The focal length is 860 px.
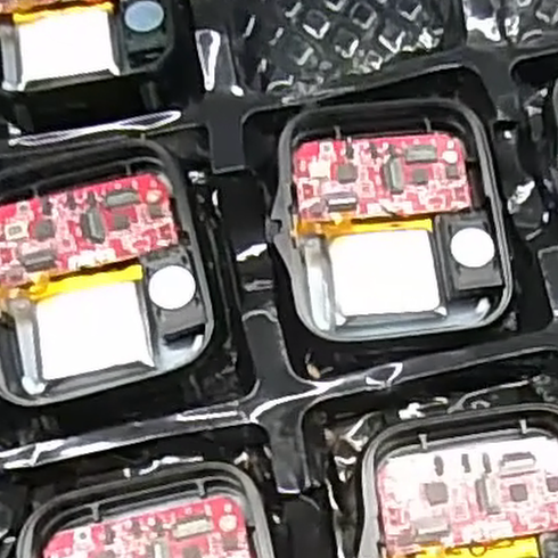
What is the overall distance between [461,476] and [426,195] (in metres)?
0.050

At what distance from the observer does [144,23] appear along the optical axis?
0.171 m

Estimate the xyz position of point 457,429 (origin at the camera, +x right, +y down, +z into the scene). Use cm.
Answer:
(2.8, 2.4, 13.4)

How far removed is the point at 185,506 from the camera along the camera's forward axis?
13.5cm

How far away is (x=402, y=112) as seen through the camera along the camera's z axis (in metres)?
0.157

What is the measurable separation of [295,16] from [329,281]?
0.186 ft

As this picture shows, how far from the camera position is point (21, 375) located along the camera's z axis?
0.148 m

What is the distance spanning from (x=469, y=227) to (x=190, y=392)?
0.054 meters

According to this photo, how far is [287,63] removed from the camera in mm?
170

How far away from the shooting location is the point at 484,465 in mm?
130

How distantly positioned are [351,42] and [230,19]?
0.99 inches

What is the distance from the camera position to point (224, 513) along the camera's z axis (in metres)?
0.134

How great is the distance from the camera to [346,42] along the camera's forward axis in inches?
6.72

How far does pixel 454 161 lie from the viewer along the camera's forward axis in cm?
15.3

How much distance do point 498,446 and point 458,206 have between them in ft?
0.143

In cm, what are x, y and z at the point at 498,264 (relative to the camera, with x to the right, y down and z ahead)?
(3.7, -0.2, 14.3)

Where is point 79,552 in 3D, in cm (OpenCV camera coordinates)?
(-3.0, 4.2, 13.3)
